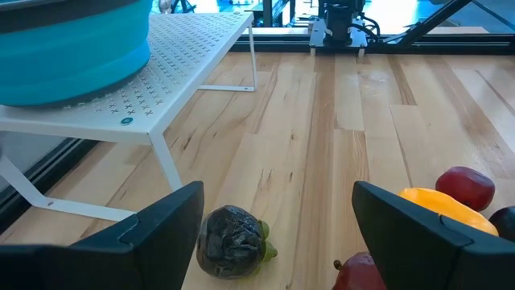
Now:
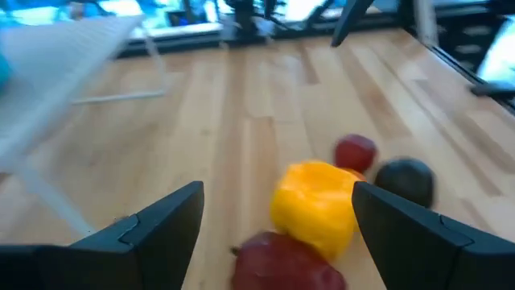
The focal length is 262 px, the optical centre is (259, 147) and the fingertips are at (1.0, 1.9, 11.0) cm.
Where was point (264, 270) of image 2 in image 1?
[365, 287]
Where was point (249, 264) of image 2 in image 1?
[353, 282]
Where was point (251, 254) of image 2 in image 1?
[356, 273]
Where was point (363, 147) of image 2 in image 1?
[480, 183]
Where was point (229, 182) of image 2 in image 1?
[317, 192]
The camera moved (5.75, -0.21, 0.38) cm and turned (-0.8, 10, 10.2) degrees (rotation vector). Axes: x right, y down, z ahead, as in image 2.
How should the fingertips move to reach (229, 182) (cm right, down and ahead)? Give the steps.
Same point in image 1: (317, 192)
Lens distortion: small
With the camera's turn undone = (317, 192) rotated by (0.8, -10, -10.2) degrees = (277, 180)
Parallax in x = 277 - 229 = 48 px
Pixels from centre = 277 - 259 = 18 px
Depth = (focal length * move right - pixels from centre * move ahead) / parallax = (262 * 5.75 - 18 * 0.38) / 48 = (1506.5 - 6.84) / 48 = 1499.66 / 48 = 31.2 cm
Right of the camera = (x - centre x) * depth / focal length = (229 - 259) * 31.2 / 262 = -3.6 cm
Down from the camera = (y - centre y) * depth / focal length = (182 - 147) * 31.2 / 262 = 4.2 cm
From the fingertips = (right, down, depth) - fingertips = (-3.6, 4.2, 31.2) - (1.0, 1.9, 11.0) = (-4.6, 2.3, 20.2) cm
Is that point where the fingertips would close? no
